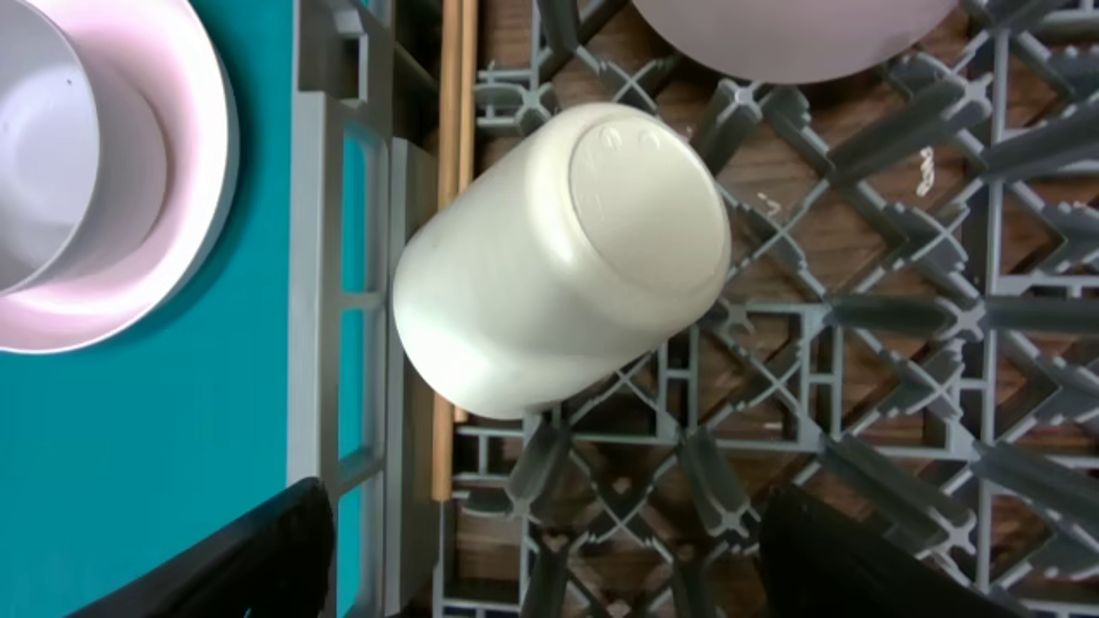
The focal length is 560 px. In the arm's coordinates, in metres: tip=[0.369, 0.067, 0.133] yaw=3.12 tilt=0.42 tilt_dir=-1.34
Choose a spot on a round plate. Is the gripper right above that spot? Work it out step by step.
Round plate: at (143, 33)
Spot straight below the gripper: (580, 388)
Offset right in the picture ≈ -0.200 m
Offset up in the picture ≈ 0.155 m
Picture right, in the arm's axes = (cos(yaw), sin(yaw)) = (cos(3.12), sin(3.12)) = (-1.000, 0.022)
Picture up, in the arm's axes = (-sin(yaw), cos(yaw)) = (-0.022, -1.000)
Move = offset right * picture right + offset up * picture up = -0.200 * (-1.000, 0.022) + 0.155 * (-0.022, -1.000) = (0.197, -0.159) m
Target = tip + move = (0.369, 0.067) + (0.197, -0.159) = (0.566, -0.092) m
Distance to move = sqrt(0.197^2 + (-0.159)^2) = 0.253 m
Lined up (within 0.02 m)? 0.253 >= 0.02, so no
